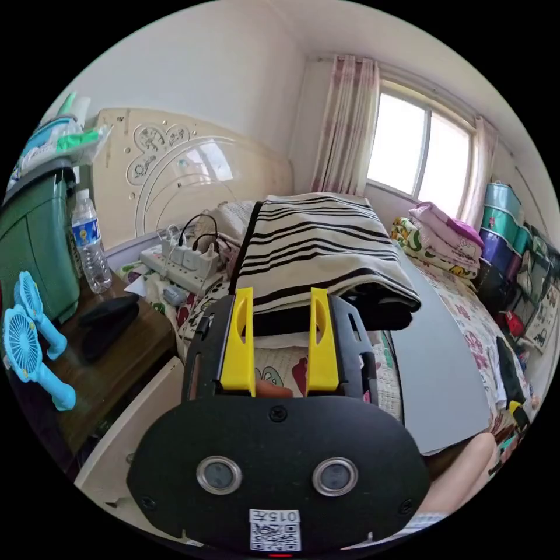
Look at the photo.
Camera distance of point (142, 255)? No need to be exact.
45 centimeters

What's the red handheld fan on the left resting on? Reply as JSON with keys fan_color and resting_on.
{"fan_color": "light blue, not red", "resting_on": "brown wooden surface"}

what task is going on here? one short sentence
Can't tell for sure, but the gripper is held open facing the bed with the striped cloth.

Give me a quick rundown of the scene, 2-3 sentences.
It's a bedroom seen through a fisheye lens, with black-and-yellow gripper jaws in the foreground and a bed with a striped cloth on it ahead. On the left there's a brown surface with a water bottle, blue handheld fans and a green bin-like container. A curtained window is at the back right, with folded bedding and stacked containers below and beside it.

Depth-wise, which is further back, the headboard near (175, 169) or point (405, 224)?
point (405, 224)

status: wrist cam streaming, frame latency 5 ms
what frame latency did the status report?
5 ms

